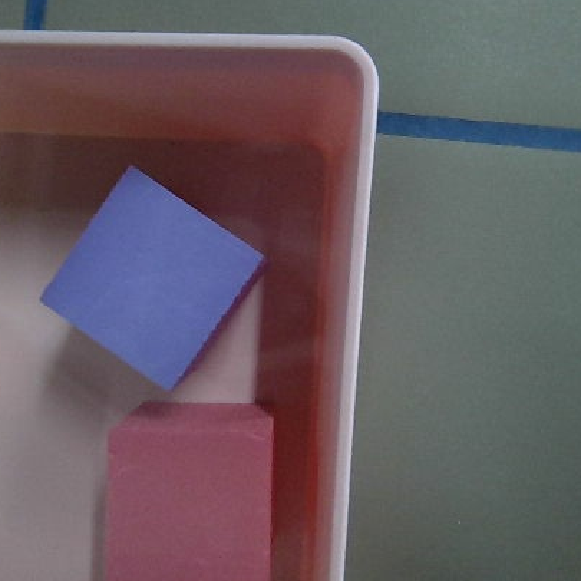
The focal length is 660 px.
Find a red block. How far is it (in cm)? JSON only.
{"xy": [188, 509], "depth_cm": 24.5}
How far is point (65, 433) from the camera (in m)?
0.310
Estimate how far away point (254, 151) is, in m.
0.301
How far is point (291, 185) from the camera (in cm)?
30.0
